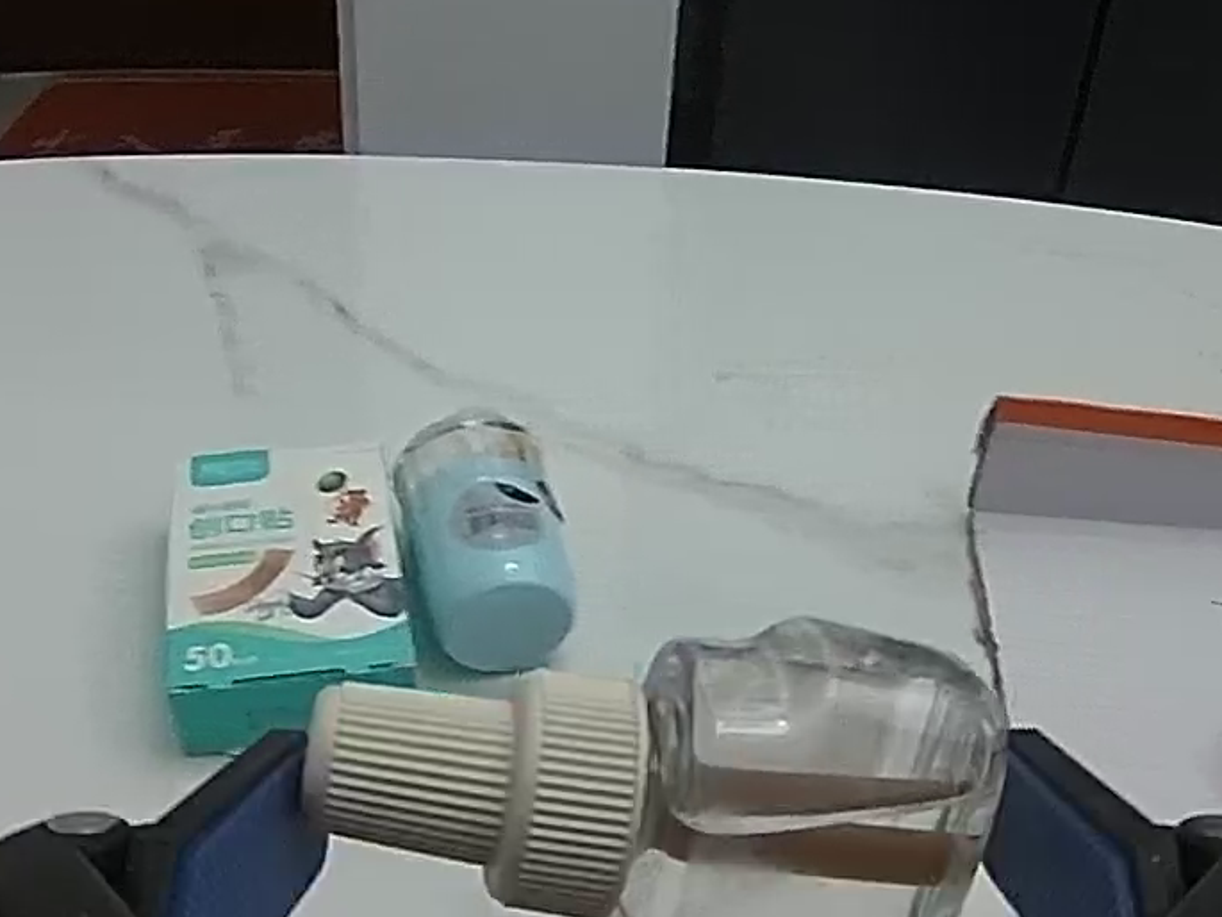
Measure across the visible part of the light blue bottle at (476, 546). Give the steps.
Physical size ≈ 5.0 cm
Edge pixels: (400, 561), (567, 530)
Apparent size = √((567 − 400)² + (561 − 530)²) = 170 px
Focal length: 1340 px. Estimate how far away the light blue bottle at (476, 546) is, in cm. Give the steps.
Depth = focal length × physical size / apparent size = 1340 × 5.0 / 170 = 39.4 cm
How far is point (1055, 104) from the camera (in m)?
1.40
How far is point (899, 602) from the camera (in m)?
0.43
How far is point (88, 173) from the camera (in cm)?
61.0
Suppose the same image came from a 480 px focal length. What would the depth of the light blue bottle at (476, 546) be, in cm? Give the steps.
Depth = focal length × physical size / apparent size = 480 × 5.0 / 170 = 14.1 cm
